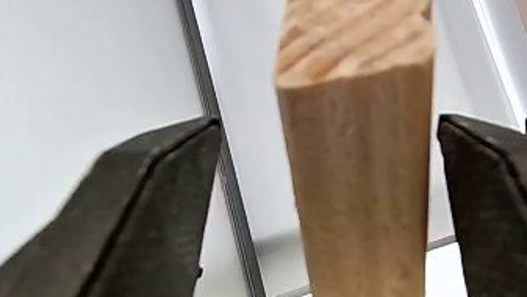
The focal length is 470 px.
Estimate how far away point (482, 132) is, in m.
0.087
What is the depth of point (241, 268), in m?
1.442
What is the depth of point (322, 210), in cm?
8.8
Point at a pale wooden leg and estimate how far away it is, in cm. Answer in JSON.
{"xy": [355, 53], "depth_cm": 7.8}
